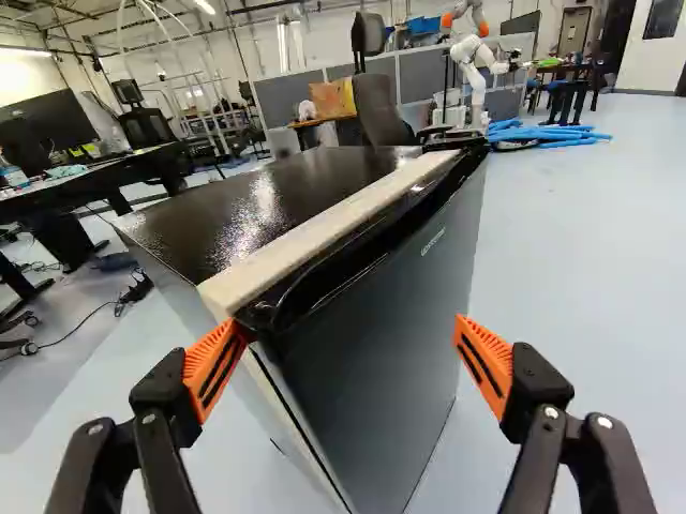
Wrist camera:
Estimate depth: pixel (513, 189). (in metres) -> 2.233m
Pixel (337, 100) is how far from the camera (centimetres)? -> 260.9cm
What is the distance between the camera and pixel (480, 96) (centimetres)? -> 259.9cm
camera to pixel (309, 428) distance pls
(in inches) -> 9.7in
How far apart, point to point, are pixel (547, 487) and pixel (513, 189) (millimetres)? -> 2650mm
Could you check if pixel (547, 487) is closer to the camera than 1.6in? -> no
